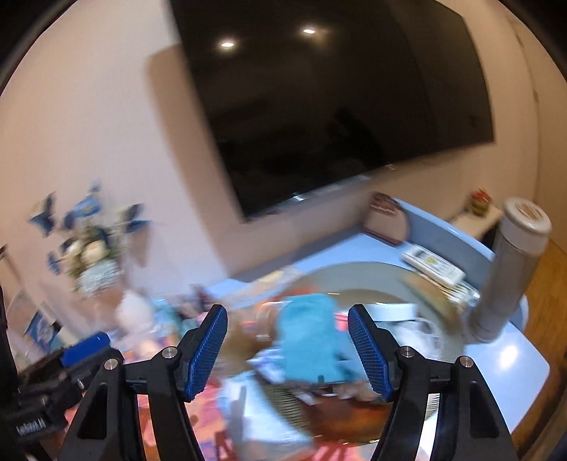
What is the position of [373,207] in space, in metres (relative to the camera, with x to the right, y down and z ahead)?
(0.205, -0.103, 0.478)

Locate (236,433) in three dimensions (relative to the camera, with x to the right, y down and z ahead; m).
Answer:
(-0.059, 0.217, 0.189)

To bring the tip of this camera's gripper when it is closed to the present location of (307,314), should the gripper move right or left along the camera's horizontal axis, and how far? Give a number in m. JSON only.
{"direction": "right", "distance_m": 0.026}

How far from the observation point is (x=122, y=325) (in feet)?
1.24

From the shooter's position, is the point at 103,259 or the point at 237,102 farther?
the point at 103,259

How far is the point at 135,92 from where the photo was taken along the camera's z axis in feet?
0.89

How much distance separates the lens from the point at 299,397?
0.21 m

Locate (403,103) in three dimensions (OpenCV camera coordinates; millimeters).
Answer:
(259, -326, 348)

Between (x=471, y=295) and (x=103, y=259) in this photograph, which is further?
(x=103, y=259)

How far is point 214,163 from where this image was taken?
1.327ft

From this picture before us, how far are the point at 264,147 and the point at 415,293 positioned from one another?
0.36 m

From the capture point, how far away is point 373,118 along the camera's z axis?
13.81 inches

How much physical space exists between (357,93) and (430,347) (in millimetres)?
429

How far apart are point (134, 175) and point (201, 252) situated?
24.2 centimetres

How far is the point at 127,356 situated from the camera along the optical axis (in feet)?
1.24

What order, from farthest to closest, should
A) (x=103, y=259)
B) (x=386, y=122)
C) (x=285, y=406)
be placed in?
(x=386, y=122)
(x=103, y=259)
(x=285, y=406)

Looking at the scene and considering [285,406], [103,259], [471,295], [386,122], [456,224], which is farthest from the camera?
[456,224]

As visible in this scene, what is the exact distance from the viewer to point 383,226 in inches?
18.34

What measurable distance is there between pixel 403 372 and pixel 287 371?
17.0 centimetres

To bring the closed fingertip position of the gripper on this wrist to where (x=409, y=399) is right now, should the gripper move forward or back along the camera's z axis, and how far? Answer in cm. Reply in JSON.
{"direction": "back", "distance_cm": 8.1}

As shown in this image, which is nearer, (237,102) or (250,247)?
(237,102)

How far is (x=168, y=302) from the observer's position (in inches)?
10.01

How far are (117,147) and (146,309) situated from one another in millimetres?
366

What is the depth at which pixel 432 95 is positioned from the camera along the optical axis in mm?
349

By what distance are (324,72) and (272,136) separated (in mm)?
161

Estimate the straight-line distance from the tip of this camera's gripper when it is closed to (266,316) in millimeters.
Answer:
169

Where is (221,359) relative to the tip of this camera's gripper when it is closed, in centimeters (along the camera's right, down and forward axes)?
(-7.9, 9.4, 10.6)
